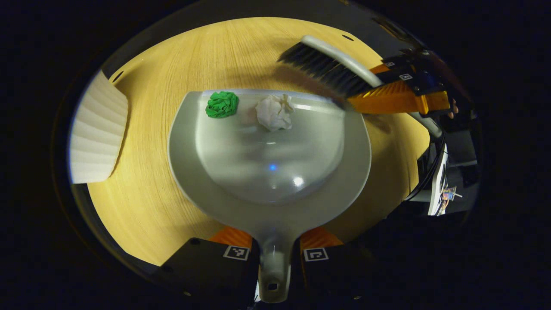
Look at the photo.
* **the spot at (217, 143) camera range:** 15.4 centimeters
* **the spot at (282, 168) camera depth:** 16.3 centimeters
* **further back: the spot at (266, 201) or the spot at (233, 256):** the spot at (266, 201)
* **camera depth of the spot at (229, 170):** 15.4 centimeters
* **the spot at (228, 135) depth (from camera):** 15.7 centimeters
